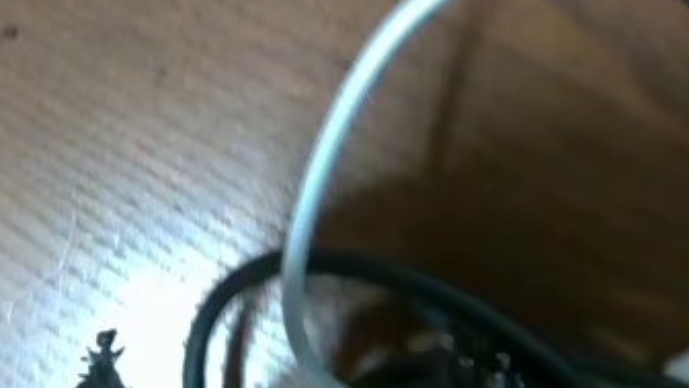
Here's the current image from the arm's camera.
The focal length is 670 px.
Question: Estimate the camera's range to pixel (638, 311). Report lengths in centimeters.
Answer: I'd estimate 12.7 cm.

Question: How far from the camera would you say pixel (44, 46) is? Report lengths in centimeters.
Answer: 13.7 cm or so.

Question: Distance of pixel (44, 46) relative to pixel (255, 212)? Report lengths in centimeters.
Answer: Estimated: 5.9 cm.

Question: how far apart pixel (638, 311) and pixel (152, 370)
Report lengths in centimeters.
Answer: Looks like 9.6 cm.

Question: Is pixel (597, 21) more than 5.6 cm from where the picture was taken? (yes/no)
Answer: yes

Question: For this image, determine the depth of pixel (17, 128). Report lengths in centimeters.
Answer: About 13.9 cm from the camera.

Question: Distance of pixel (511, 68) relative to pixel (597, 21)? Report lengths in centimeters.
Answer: 1.7 cm

